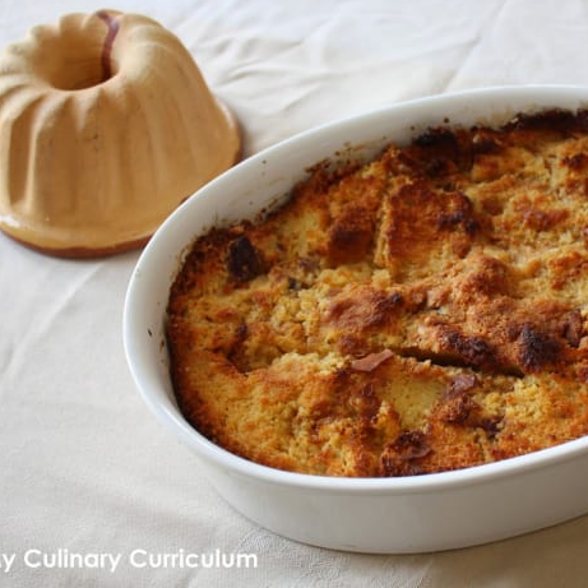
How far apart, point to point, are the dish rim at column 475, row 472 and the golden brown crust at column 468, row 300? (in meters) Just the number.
0.100
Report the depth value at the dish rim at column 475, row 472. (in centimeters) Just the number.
49.3
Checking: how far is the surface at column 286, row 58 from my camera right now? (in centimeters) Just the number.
83.8
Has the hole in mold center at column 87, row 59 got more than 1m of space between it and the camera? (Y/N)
N
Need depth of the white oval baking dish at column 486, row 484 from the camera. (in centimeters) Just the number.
49.9
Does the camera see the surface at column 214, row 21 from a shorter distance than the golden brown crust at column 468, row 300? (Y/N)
N
